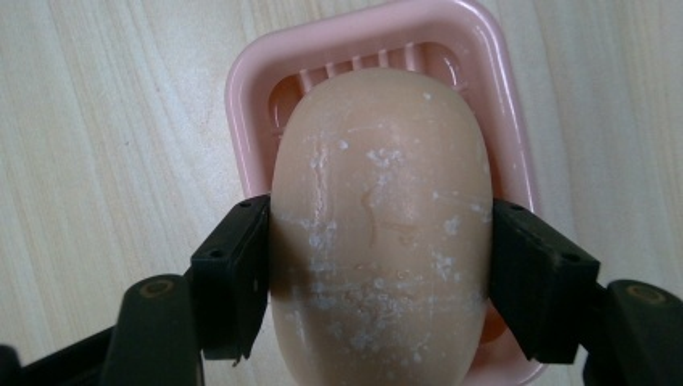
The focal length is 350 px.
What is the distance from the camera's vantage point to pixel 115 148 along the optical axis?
14.0cm

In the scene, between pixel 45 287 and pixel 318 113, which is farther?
pixel 45 287

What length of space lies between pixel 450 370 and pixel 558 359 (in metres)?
0.020

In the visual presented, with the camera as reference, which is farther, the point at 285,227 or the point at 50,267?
the point at 50,267

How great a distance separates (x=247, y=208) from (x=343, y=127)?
33 mm

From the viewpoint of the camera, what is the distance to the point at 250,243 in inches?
2.80

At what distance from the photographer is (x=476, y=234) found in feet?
0.236

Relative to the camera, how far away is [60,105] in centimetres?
14.0

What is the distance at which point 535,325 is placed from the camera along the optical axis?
0.066 m

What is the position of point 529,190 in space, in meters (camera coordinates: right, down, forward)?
(0.054, -0.001, 0.099)

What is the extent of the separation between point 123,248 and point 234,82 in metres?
0.091

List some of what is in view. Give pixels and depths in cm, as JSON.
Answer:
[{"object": "pink soap dish", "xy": [253, 89], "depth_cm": 10.1}]

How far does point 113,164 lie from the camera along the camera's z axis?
140 mm

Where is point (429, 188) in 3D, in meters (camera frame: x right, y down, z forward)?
(0.017, -0.001, 0.068)

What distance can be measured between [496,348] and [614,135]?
0.087 m

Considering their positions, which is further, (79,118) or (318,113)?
(79,118)

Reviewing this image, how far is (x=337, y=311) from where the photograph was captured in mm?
69

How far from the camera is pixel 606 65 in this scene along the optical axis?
0.124m
